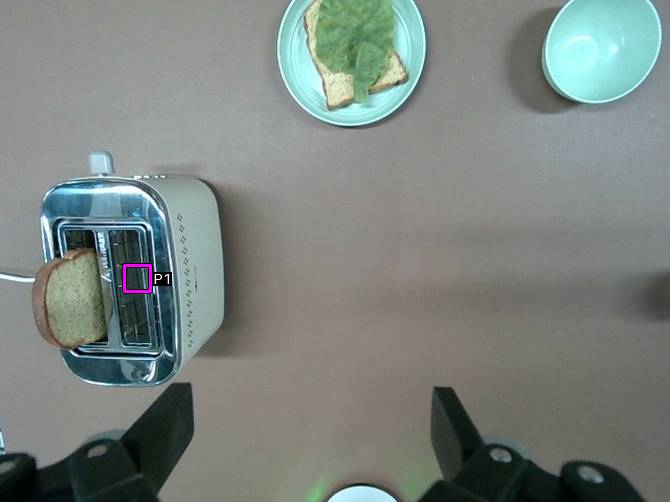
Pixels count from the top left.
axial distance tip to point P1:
12 inches
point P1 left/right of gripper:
left
